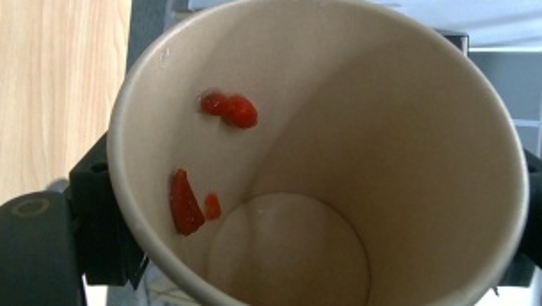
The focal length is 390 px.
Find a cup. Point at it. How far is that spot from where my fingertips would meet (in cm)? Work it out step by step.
Where the fingertips would meet: at (288, 123), depth ≈ 11.2 cm
Cup: at (379, 136), depth ≈ 11.1 cm
Ahead = object depth − fingertip depth = 11.1 − 11.2 = -0.1 cm
Right of the fingertips ≈ 2.6 cm
Down from the fingertips ≈ 0.3 cm
Distance = √(ahead² + right² + down²) = √((-0.1)² + 2.6² + 0.3²) = 2.6 cm
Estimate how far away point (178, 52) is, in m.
0.086
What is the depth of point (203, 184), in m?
0.117
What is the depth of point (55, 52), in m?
0.372
